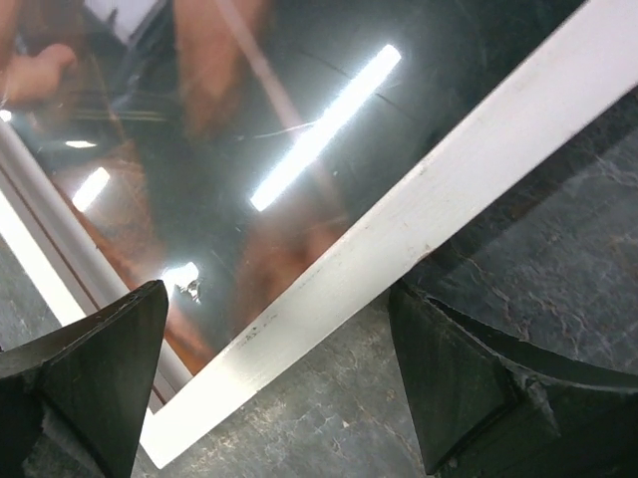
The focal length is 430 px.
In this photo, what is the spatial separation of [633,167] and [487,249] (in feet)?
0.141

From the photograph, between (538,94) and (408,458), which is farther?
(408,458)

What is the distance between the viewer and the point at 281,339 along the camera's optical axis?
0.161 metres

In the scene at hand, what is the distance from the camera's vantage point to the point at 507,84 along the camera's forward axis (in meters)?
0.118

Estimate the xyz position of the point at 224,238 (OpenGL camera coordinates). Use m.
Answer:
(-0.040, 0.000, -0.180)

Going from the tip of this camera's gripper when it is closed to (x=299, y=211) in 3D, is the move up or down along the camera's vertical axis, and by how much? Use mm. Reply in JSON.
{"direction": "up", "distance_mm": 28}

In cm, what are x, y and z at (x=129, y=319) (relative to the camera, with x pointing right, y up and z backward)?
(-4.9, -2.1, -10.7)

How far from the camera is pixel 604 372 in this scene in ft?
0.247

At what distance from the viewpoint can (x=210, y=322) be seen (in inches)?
7.54

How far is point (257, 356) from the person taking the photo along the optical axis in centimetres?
16.6

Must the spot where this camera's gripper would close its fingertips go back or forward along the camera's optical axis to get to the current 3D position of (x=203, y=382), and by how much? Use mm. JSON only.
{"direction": "forward", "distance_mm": 30}

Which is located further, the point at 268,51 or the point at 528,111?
the point at 268,51

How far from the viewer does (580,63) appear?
0.112m

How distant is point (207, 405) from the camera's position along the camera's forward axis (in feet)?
0.594

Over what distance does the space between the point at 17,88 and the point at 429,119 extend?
8.39 inches

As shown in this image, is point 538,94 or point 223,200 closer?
point 538,94

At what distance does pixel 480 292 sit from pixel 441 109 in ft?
0.197

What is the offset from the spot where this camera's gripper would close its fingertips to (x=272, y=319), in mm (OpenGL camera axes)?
(-3, -13, -12)

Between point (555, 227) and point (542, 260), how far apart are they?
0.42 inches

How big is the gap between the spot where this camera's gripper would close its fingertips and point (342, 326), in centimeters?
3.4

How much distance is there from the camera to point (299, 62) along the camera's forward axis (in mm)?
151

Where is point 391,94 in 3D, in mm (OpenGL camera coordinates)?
(23, 47, -141)

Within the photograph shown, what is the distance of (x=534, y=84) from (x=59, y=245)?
216 mm

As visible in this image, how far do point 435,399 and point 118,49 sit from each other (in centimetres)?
18.6

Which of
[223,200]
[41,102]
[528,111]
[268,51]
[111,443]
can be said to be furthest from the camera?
[41,102]

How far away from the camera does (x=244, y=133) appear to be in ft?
0.547

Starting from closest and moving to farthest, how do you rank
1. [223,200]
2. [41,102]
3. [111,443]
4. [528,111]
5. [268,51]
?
[111,443]
[528,111]
[268,51]
[223,200]
[41,102]
